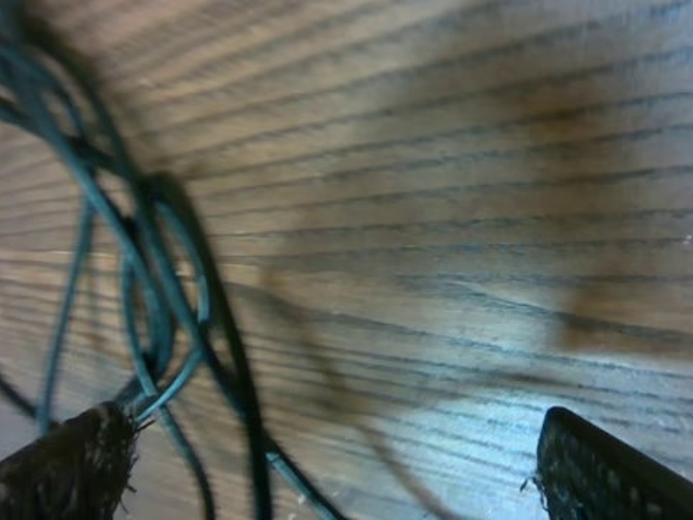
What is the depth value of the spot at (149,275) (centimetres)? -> Roughly 15.6 centimetres.
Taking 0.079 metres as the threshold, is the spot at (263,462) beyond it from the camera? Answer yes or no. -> Yes.
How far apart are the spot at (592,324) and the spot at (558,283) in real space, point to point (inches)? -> ~0.5 inches
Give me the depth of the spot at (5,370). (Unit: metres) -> 0.215 metres or so.
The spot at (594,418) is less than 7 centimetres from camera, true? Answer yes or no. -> No.
